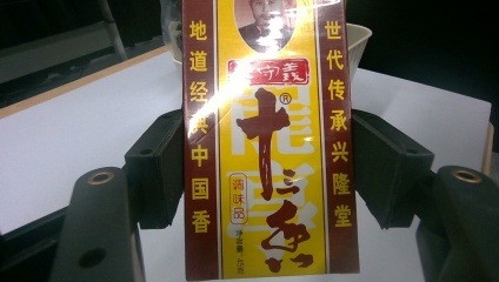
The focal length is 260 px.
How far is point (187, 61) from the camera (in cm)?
8.2
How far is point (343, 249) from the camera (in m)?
0.081
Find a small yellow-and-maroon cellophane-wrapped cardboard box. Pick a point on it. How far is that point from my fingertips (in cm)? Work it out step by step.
Where the fingertips would meet: at (260, 130), depth ≈ 10.8 cm
Small yellow-and-maroon cellophane-wrapped cardboard box: at (271, 212), depth ≈ 8.0 cm
Ahead = object depth - fingertip depth = 8.0 - 10.8 = -2.8 cm
Right of the fingertips ≈ 0.2 cm
Down from the fingertips ≈ 2.7 cm
Total distance = √(ahead² + right² + down²) = √((-2.8)² + 0.2² + 2.7²) = 3.9 cm
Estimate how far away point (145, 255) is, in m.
0.196
